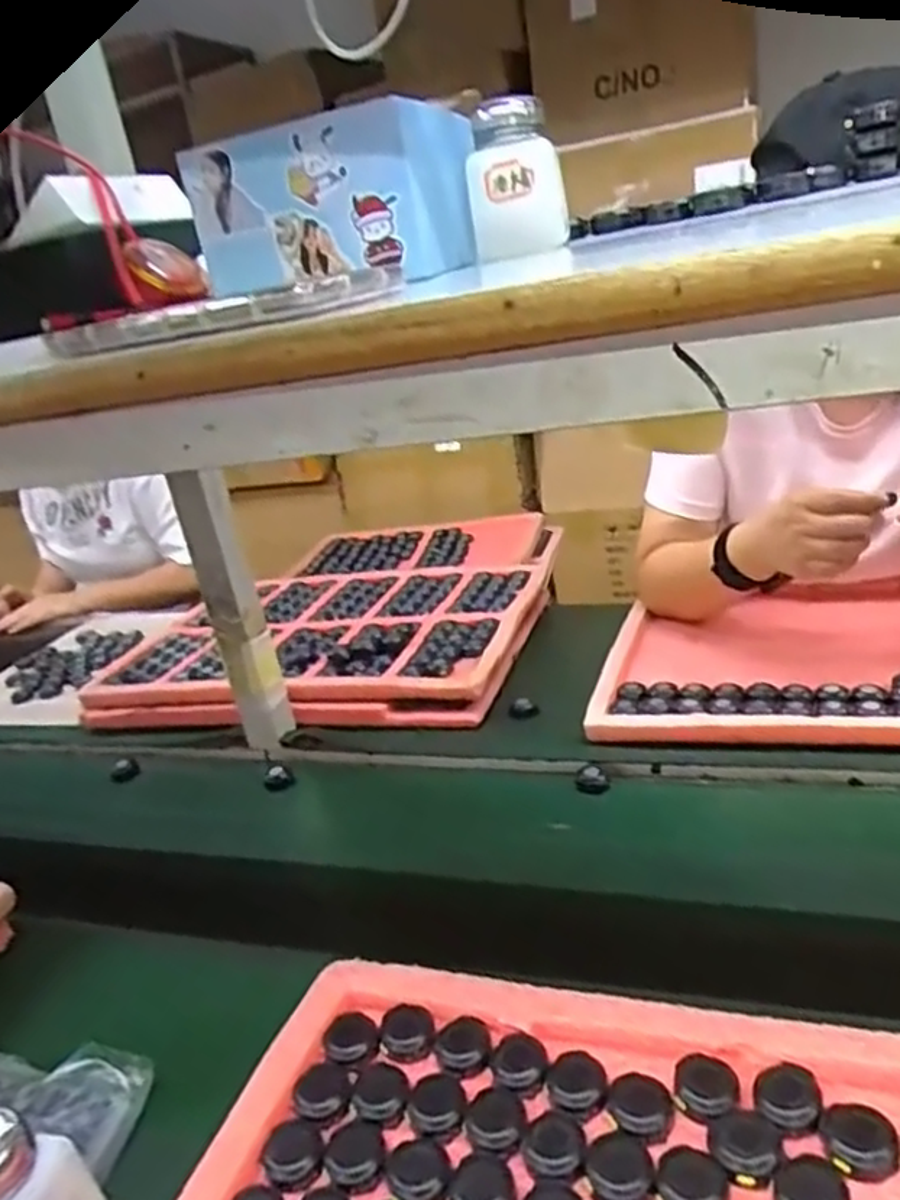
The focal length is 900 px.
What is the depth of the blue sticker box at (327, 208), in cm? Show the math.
Edge pixels: (192, 216), (472, 150)
Physical size ≈ 15.5 cm
Size in pixels = √((472 − 192)² + (216 − 150)²) = 288 px
Distance = focal length × physical size / size in pixels = 900 × 15.5 / 288 = 48.4 cm
